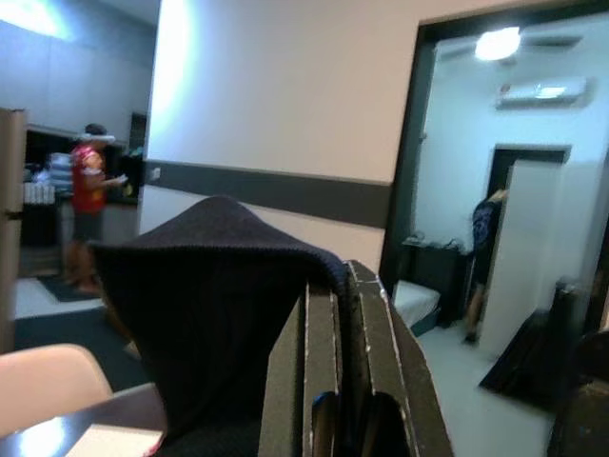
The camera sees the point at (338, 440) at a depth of 6.5 centimetres.
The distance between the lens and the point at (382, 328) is 7.2 centimetres.
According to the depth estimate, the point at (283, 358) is 6.9 centimetres from the camera.
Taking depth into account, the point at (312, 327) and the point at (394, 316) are 1.7 centimetres apart.
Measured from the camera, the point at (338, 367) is 6.5 centimetres away.
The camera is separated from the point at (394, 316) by 7.6 centimetres.
